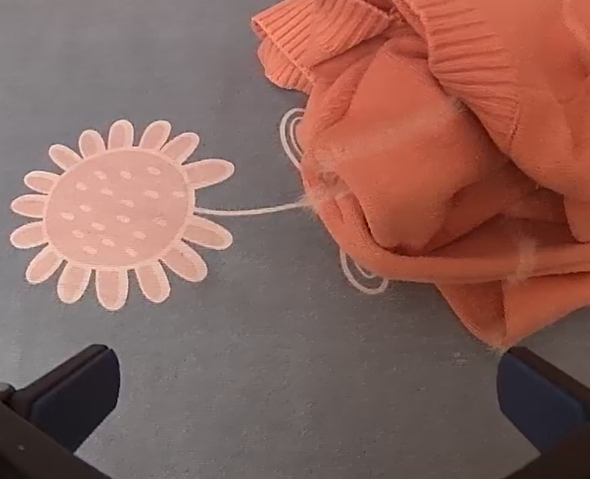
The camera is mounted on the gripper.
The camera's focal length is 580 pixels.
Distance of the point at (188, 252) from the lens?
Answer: Around 34.1 centimeters.
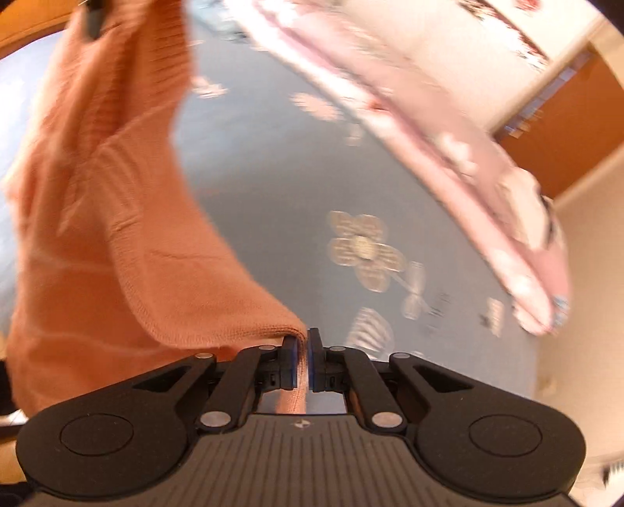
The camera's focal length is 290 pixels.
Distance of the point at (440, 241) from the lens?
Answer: Around 69.8 centimeters.
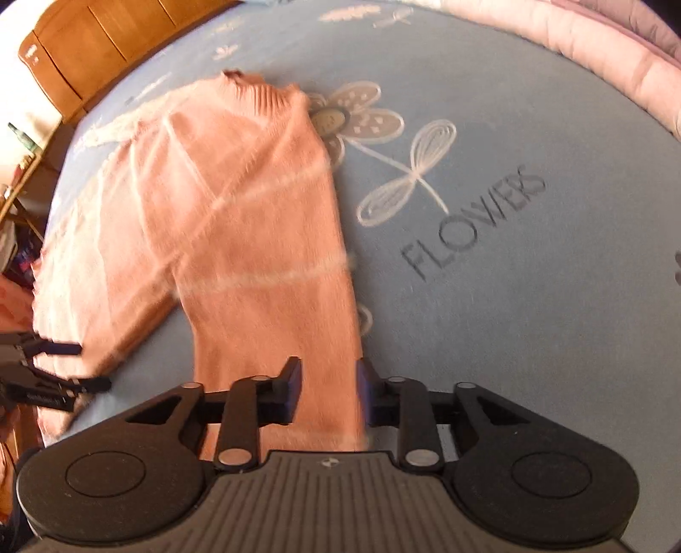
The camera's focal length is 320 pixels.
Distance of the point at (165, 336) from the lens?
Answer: Around 23.1 centimeters.
